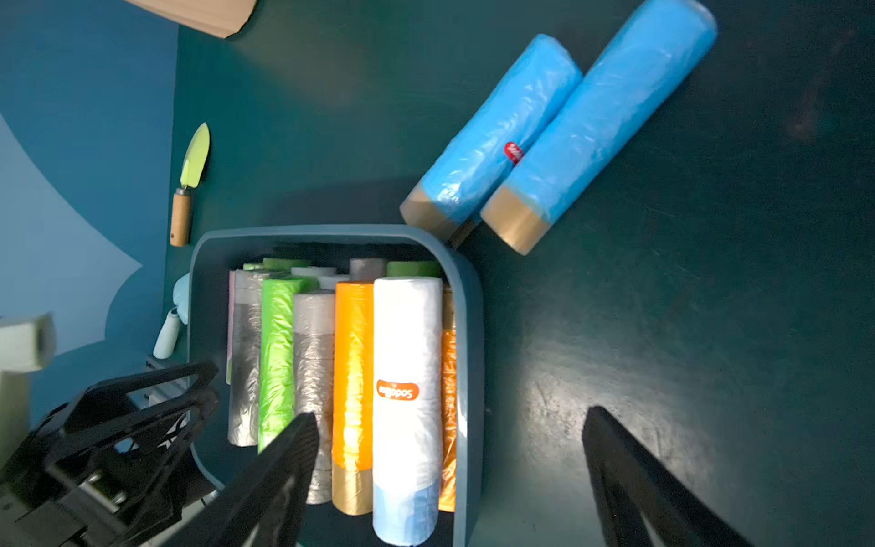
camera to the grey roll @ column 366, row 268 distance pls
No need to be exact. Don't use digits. ten inches
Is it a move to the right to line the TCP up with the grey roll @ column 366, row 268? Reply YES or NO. NO
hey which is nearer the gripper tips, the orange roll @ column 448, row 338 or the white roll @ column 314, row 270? the orange roll
